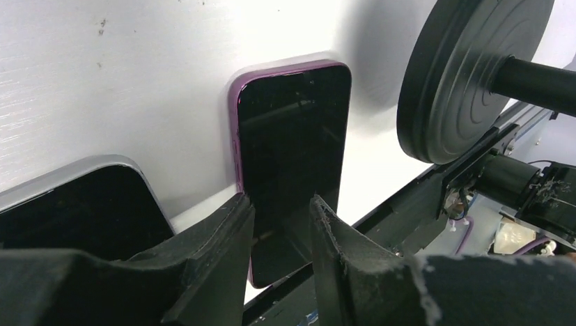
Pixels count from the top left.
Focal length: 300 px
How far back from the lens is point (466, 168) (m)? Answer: 0.378
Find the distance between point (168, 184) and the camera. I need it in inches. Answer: 5.5
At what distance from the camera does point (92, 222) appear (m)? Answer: 0.118
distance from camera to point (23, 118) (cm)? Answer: 9.7
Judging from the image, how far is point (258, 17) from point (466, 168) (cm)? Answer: 35.0
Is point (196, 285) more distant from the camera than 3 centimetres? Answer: yes
